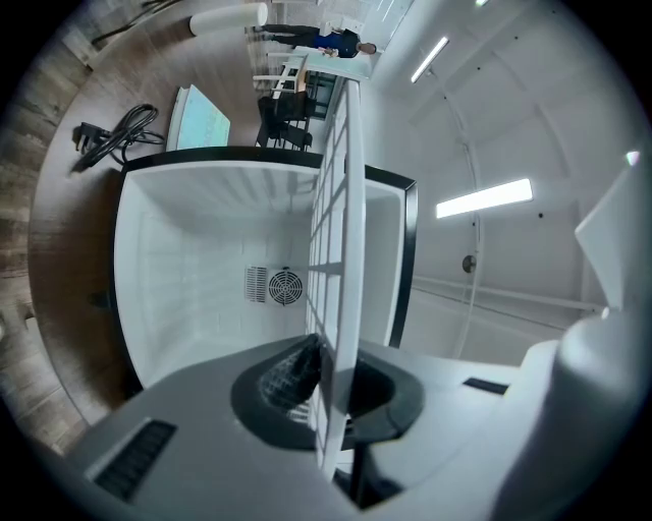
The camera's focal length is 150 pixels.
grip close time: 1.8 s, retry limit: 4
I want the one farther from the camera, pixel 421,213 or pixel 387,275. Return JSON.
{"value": "pixel 421,213"}
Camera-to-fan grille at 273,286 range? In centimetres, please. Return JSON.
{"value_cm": 35}
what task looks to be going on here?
A gripper seems to be handling a white grid rack over an open white bin.
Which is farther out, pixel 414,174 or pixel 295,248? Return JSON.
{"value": "pixel 414,174"}
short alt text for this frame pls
Fisheye wrist view of a white bin
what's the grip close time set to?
The grip close time is 1.8 s.
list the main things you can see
white bin, white grid rack, black cable, book-like item, person, ceiling lights
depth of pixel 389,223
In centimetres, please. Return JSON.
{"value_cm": 20}
